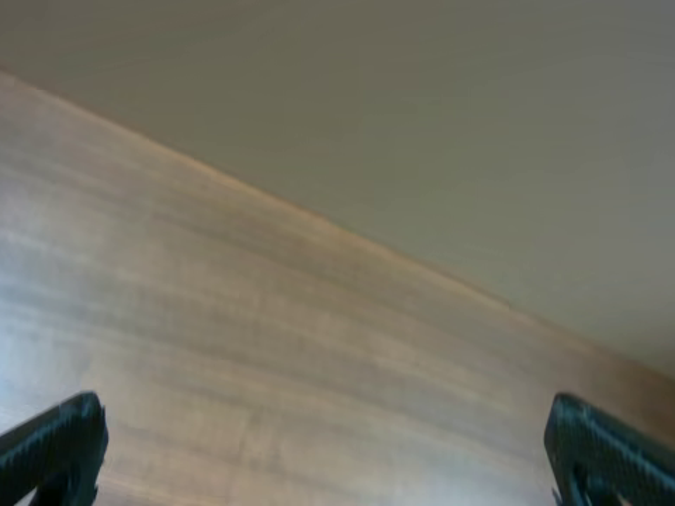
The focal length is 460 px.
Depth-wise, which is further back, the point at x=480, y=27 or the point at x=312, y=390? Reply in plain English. The point at x=312, y=390 is further.
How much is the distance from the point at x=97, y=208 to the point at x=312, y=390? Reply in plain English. About 31.4 cm, straight-line.
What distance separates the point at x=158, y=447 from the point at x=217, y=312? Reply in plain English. Roughly 14.8 cm.
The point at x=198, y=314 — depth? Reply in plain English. Around 49.4 cm.
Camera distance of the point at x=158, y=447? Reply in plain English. Roughly 41.2 cm.
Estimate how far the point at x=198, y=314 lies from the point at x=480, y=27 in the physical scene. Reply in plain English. About 39.5 cm.
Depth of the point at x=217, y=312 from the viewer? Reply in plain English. Approximately 50.4 cm.
